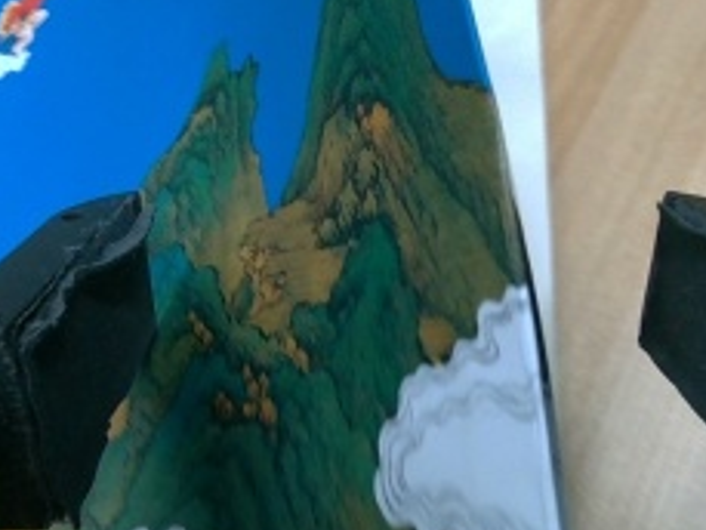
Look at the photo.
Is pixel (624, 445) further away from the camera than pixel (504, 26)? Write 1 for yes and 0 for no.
0
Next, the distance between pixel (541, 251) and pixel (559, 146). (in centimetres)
3.0 cm
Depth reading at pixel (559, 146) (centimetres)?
16.4 cm
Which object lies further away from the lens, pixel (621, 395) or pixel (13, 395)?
Pixel (621, 395)
